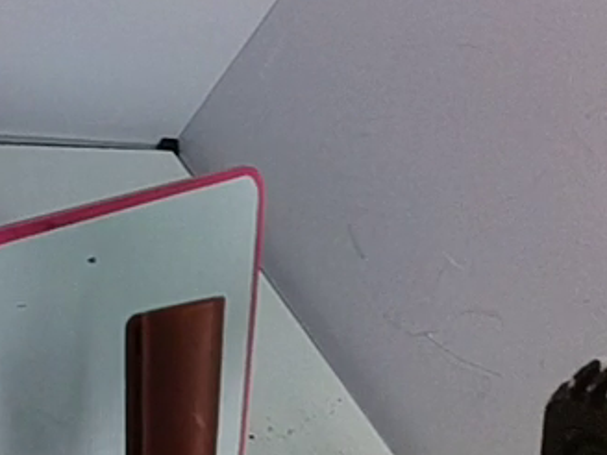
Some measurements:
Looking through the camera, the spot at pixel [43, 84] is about 25.9 inches away.
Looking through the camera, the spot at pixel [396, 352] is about 29.3 inches away.
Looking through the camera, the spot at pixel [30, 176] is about 24.8 inches away.
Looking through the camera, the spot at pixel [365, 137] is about 29.9 inches away.
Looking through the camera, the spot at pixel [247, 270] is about 16.1 inches away.
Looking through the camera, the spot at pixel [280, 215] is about 32.7 inches away.
